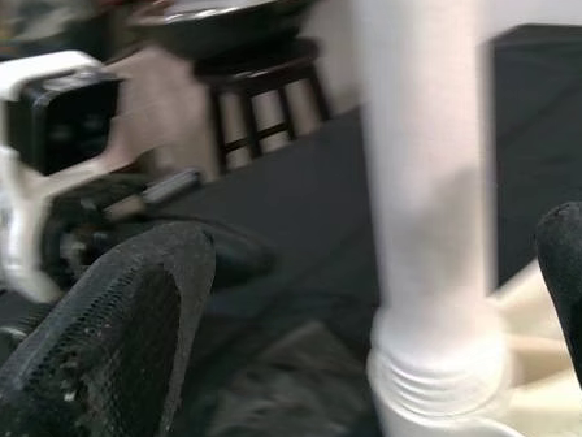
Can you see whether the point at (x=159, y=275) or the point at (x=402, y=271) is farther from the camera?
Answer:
point at (x=402, y=271)
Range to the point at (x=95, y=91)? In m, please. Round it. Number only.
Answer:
0.23
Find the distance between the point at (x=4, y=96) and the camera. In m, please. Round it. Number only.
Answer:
0.22
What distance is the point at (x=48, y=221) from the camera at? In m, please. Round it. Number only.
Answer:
0.25
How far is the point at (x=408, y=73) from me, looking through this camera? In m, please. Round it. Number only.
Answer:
0.16
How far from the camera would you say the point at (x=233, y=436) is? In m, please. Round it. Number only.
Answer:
0.26
